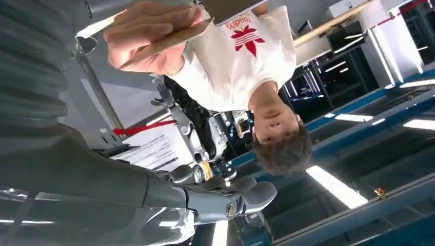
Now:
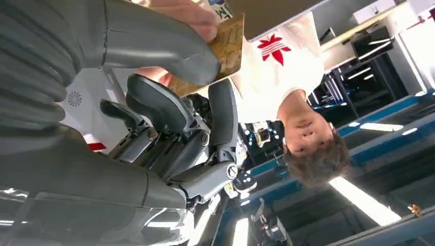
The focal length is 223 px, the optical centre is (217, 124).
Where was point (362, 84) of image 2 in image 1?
[338, 77]
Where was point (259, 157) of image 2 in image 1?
[240, 148]
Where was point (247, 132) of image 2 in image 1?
[228, 124]
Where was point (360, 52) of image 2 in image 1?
[335, 45]
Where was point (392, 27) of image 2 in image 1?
[364, 22]
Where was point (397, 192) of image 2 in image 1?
[365, 178]
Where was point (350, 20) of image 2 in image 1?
[326, 14]
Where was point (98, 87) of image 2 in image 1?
[74, 77]
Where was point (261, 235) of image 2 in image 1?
[241, 222]
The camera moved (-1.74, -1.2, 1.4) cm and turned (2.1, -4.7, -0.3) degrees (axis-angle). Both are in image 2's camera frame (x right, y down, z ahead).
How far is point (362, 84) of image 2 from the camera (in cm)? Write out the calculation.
In image 1: (338, 77)
Lens distortion: small
With the camera's turn undone = (338, 77) rotated by (-2.1, 4.7, 0.3) degrees = (362, 84)
Shift in x = 362 - 362 = 0 px, too small to triangulate
Depth by eye ~ 531.3 cm
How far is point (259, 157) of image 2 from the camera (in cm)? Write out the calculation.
In image 1: (240, 148)
Lens distortion: small
With the camera's turn undone = (240, 148) rotated by (-2.1, 4.7, 0.3) degrees = (259, 157)
Shift in x = 259 - 259 = 0 px, too small to triangulate
Depth by eye ~ 519.2 cm
